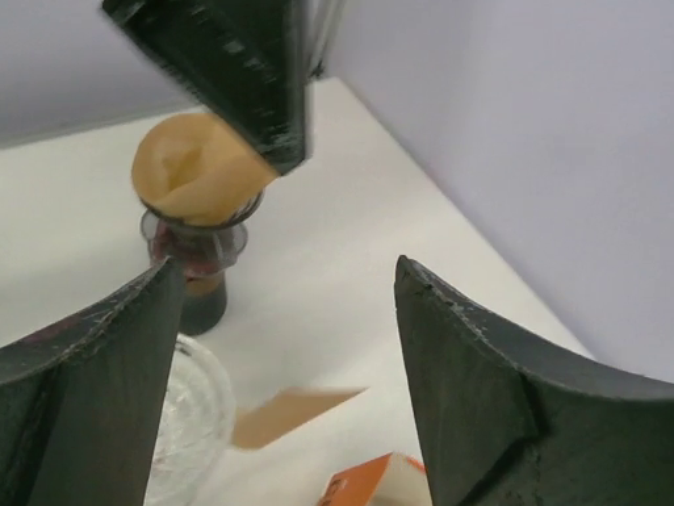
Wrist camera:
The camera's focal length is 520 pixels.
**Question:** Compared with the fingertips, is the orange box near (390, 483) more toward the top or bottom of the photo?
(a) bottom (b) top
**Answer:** a

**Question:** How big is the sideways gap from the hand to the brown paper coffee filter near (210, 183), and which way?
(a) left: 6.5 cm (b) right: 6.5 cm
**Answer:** a

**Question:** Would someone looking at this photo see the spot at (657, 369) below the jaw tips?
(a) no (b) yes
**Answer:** b

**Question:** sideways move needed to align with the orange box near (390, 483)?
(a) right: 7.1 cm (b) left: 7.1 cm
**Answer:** a

